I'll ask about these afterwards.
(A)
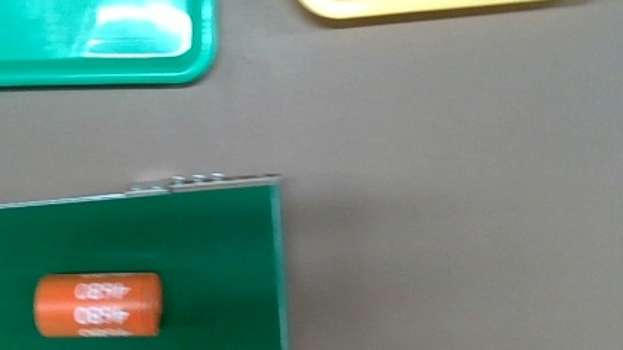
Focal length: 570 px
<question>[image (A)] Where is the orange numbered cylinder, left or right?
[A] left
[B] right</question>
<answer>A</answer>
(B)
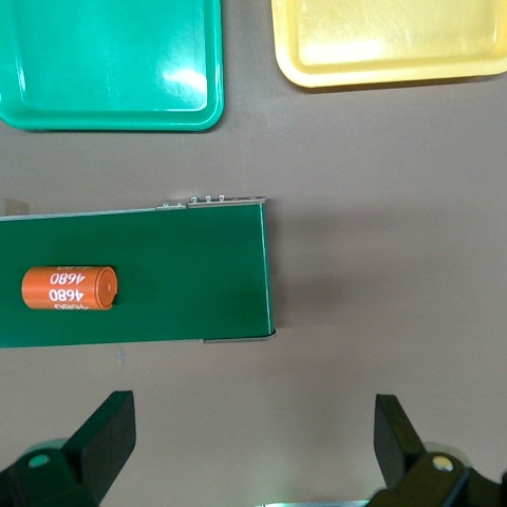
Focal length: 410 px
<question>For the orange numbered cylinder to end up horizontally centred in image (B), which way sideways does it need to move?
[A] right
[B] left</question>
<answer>A</answer>
